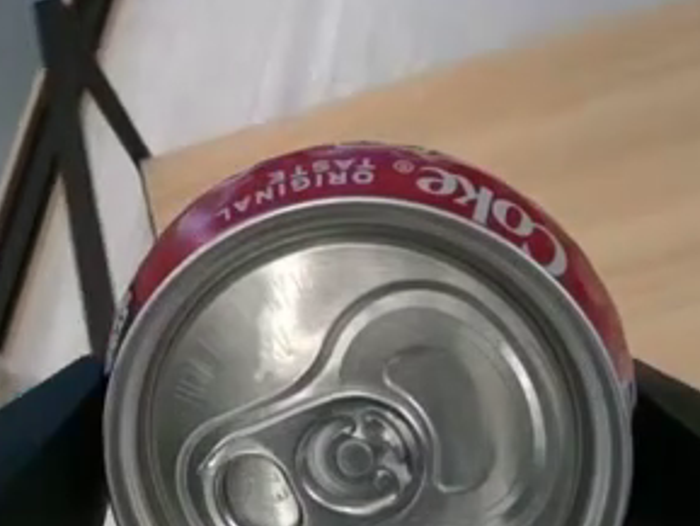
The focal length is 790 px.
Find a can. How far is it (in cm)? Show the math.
Position in the image: (371, 386)
Edges: (107, 414), (628, 414)
Size in pixels = 628 - 107 = 521 px
Real size ≈ 5.1 cm
Depth = focal length * real size / size in pixels = 790 * 5.1 / 521 = 7.7 cm
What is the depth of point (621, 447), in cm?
7.5
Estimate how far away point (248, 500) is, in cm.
7.8
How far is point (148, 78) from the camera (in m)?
0.488
